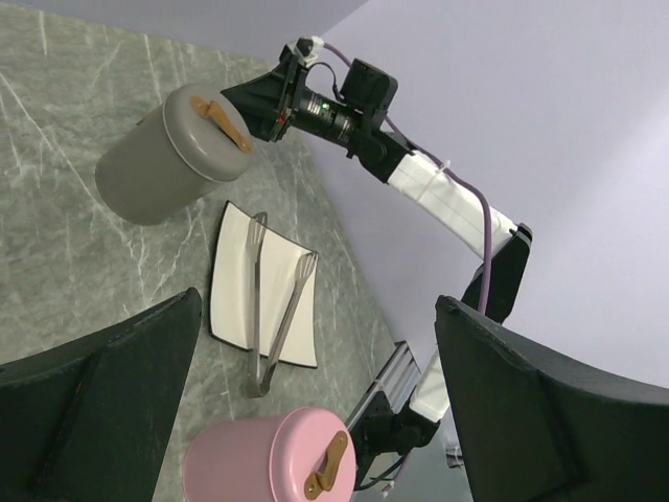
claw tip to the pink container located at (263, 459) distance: 0.30 metres.
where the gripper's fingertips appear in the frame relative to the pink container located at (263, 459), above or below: Above.
